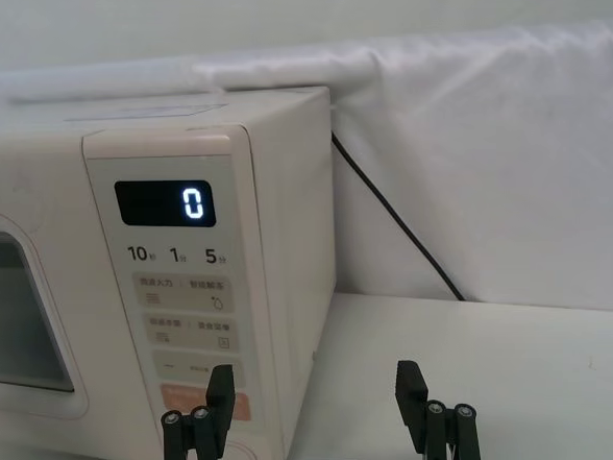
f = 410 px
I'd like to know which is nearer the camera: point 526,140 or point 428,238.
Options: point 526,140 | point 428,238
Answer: point 526,140
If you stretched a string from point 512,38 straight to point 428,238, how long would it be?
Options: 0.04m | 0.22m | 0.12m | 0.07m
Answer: 0.22m
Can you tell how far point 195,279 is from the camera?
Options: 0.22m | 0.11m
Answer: 0.22m
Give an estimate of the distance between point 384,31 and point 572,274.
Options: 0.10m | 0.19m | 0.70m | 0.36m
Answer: 0.36m
